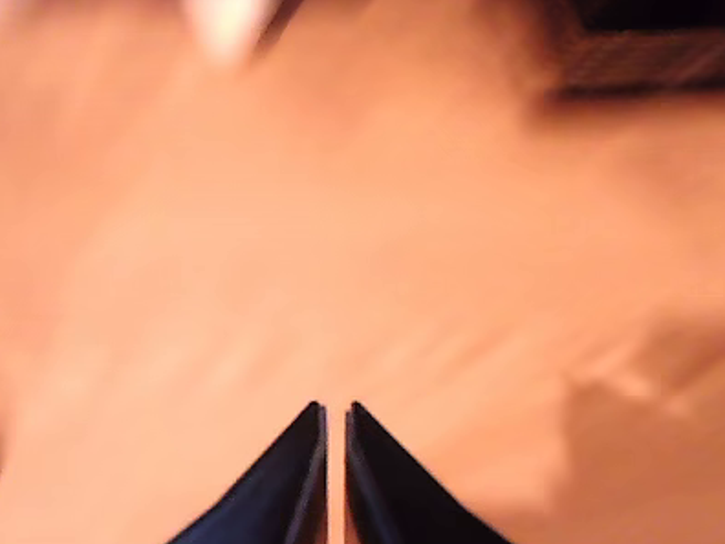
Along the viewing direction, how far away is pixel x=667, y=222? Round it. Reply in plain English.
Around 0.36 m.
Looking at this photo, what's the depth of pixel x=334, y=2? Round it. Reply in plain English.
About 0.42 m.
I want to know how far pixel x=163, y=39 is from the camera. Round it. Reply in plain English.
Around 0.42 m.
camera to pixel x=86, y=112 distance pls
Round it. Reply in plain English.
Estimated at 0.40 m.
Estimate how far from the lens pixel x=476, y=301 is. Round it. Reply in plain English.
The camera is 0.35 m from pixel x=476, y=301.
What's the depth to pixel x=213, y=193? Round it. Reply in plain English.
It's roughly 0.38 m from the lens.
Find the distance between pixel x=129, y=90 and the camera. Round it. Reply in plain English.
Around 0.41 m.
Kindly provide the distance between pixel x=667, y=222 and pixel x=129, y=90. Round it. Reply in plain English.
The distance is about 0.26 m.
